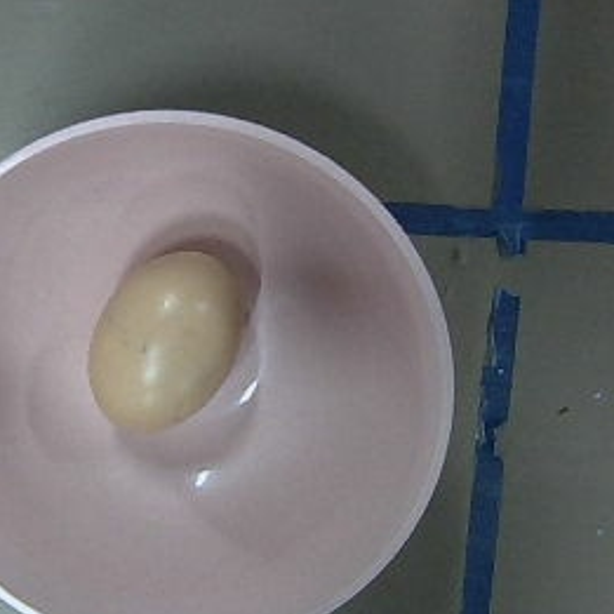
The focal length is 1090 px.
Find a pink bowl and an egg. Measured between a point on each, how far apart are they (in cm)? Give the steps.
Pink bowl: at (203, 537), depth ≈ 33.4 cm
Egg: at (165, 337), depth ≈ 31.8 cm
Gap in the image plane ≈ 6.2 cm
Depth gap = 33.4 − 31.8 = 1.6 cm
Distance = √(gap in the image plane² + depth gap²) = √(6.2² + 1.6²) = 6.4 cm
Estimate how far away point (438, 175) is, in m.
0.341
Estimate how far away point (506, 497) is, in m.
0.365
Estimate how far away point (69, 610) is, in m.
0.305
